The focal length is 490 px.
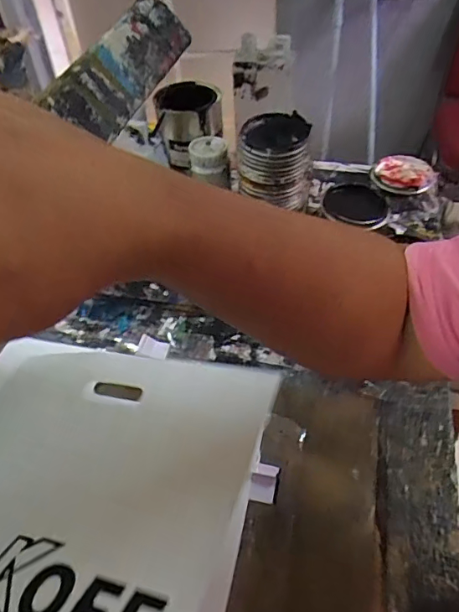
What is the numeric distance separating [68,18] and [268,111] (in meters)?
1.662

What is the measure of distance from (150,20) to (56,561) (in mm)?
402

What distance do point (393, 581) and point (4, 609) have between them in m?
0.327

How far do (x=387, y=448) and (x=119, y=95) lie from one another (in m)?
0.441

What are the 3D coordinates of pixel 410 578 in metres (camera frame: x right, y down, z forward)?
(0.163, 0.245, 0.436)

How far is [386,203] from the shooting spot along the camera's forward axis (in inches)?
31.88

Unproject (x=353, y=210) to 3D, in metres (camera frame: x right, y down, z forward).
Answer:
(0.203, -0.156, 0.799)

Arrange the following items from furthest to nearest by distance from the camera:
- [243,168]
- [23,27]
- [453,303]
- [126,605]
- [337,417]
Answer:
[23,27], [243,168], [337,417], [126,605], [453,303]

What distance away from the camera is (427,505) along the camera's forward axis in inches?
19.01

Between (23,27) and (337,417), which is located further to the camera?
(23,27)

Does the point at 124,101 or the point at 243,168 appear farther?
the point at 243,168

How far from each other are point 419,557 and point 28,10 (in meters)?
2.135

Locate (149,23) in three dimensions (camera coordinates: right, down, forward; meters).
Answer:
(-0.048, -0.169, 0.289)

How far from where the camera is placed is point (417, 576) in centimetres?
43.7

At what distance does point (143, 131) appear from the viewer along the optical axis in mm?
558

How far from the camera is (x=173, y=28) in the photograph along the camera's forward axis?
0.304 meters

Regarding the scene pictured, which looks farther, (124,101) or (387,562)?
(387,562)

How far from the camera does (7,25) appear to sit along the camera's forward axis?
183.0 cm

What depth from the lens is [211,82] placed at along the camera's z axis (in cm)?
79.1

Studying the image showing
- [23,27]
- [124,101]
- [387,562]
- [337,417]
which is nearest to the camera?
[124,101]

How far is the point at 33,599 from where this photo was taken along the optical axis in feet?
1.232

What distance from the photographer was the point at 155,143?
22.81 inches

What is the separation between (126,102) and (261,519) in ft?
1.335
